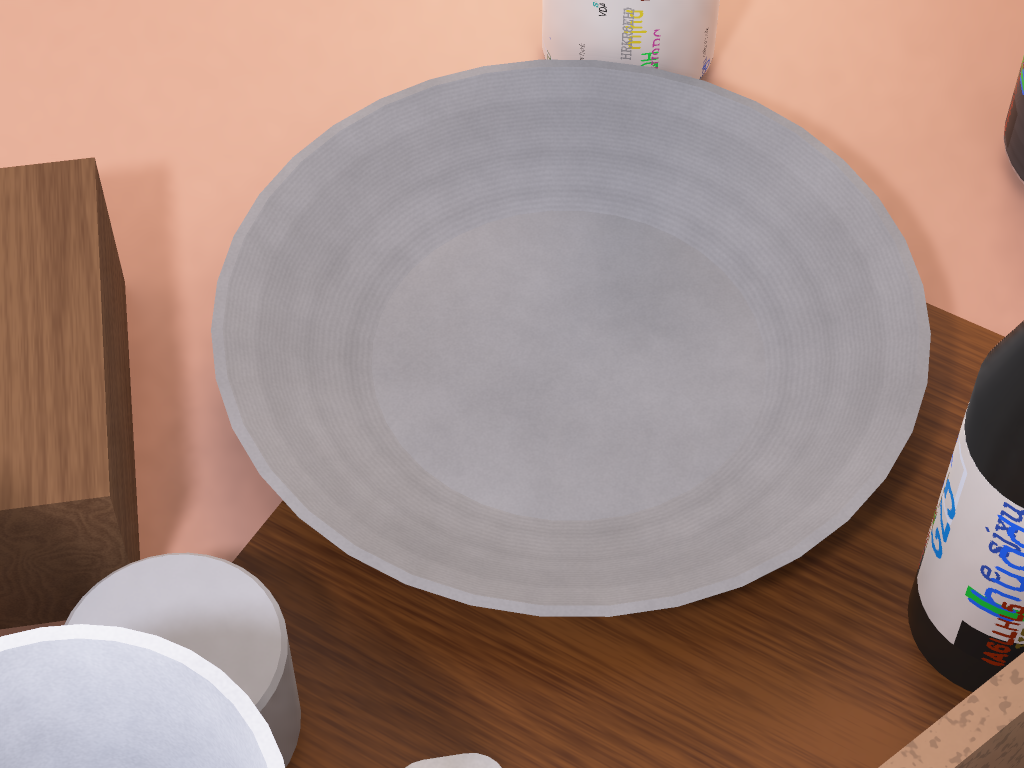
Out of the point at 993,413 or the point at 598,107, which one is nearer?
the point at 993,413

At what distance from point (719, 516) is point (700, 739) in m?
0.058

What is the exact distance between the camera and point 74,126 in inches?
23.19

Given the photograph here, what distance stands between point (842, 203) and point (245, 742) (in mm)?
257

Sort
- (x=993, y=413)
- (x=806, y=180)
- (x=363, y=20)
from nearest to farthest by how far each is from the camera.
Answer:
(x=993, y=413) → (x=806, y=180) → (x=363, y=20)

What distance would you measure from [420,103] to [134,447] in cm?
12.9

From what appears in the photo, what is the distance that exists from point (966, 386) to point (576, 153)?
12.9 cm

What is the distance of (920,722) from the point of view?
467mm

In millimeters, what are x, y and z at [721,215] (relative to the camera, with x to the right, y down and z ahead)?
(59, -47, 554)

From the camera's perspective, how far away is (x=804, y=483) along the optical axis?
0.490 meters

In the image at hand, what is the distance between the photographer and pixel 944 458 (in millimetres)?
514

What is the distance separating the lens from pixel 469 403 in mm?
519

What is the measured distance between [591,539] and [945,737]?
129 mm

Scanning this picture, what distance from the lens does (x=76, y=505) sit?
17.64 inches

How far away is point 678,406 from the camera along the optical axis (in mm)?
519

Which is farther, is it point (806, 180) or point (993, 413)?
point (806, 180)

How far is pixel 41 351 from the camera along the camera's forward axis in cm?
47.3

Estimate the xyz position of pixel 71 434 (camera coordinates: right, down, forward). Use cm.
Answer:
(-10.3, 1.2, 45.8)

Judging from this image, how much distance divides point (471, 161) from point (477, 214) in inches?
0.63

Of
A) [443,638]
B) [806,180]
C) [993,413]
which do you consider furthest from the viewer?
[806,180]

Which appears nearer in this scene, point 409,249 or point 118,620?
point 118,620

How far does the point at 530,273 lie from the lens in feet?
1.794

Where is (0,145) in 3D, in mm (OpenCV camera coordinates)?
(-152, -71, 584)
